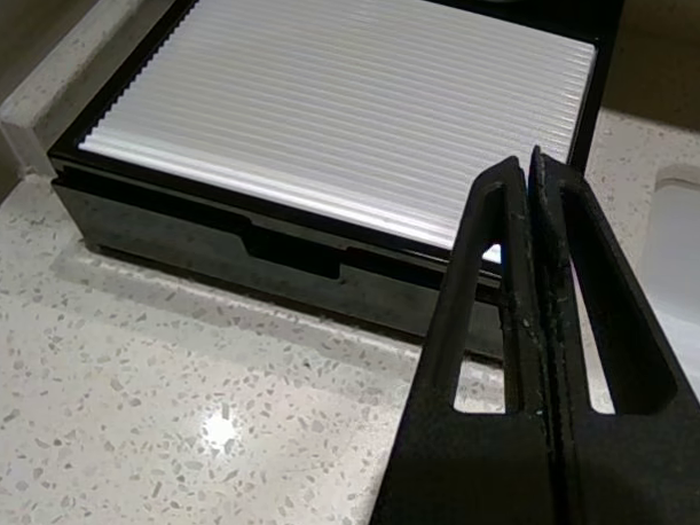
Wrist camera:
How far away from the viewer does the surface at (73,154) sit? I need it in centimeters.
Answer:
31.7 cm
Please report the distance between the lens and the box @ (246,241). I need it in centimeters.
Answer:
31.2 cm
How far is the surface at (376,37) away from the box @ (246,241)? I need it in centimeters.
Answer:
12.1 cm
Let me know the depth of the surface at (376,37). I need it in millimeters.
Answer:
355 mm
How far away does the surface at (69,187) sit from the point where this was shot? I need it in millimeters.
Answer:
325 mm
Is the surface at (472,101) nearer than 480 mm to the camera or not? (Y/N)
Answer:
Y
